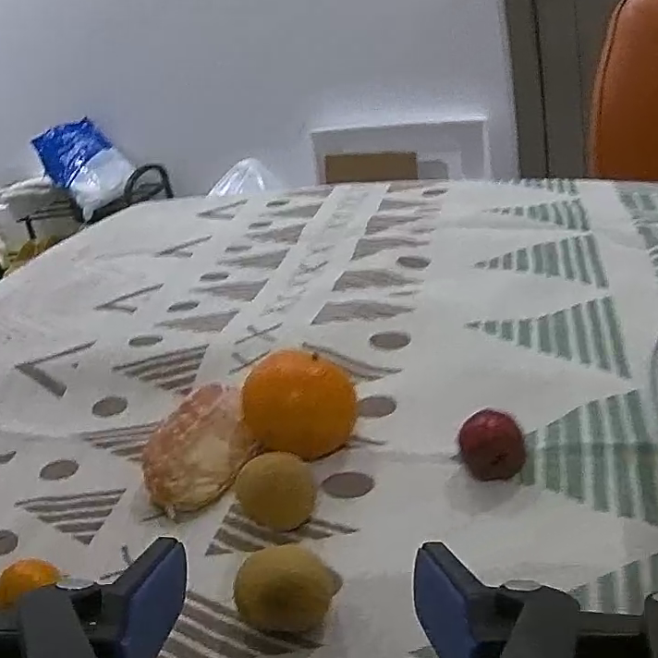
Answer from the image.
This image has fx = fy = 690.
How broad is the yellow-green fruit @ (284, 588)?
2.7 cm
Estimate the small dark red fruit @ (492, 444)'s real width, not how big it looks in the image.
2.3 cm
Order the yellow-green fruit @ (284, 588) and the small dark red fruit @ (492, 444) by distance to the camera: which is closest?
the yellow-green fruit
